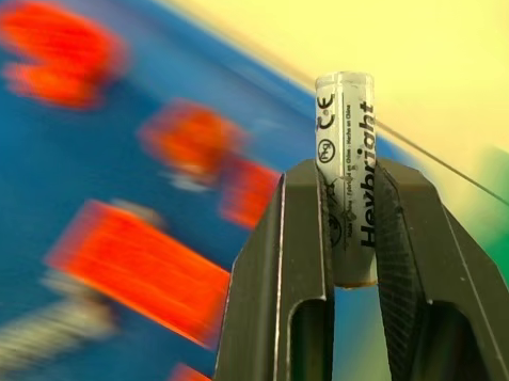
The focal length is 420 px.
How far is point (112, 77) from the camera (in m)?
0.216
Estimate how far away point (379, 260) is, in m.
0.081
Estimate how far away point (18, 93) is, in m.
0.208
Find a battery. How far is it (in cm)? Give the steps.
Position in the image: (344, 176)
Endpoints: (345, 72), (345, 285)
Size in pixels = 285 − 72 = 213 px
Actual size ≈ 4.6 cm
Depth = focal length × actual size ÷ size in pixels = 420 × 4.6 ÷ 213 = 9.1 cm
